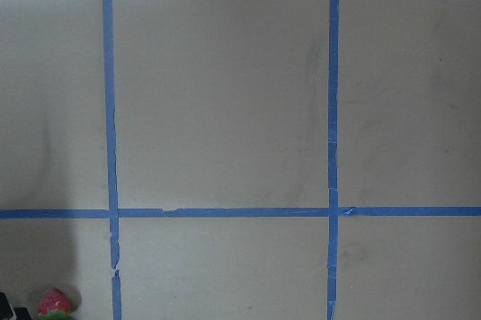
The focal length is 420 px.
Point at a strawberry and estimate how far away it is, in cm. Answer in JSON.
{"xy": [55, 307], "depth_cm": 44.6}
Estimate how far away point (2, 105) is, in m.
0.451
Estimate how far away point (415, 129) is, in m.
0.452
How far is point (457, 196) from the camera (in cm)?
45.8
